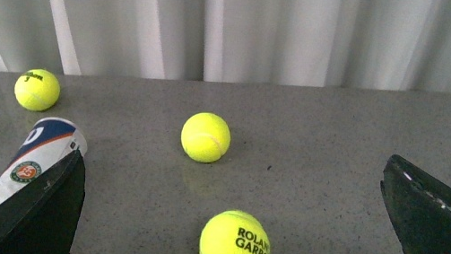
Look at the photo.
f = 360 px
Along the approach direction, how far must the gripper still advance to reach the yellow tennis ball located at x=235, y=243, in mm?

129 mm.

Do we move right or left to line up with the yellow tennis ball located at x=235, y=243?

Right.

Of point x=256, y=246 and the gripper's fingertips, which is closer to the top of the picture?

The gripper's fingertips.

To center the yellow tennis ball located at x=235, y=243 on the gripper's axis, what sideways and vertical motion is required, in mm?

25 mm right and 216 mm down.

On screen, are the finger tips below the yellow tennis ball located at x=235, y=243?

No.

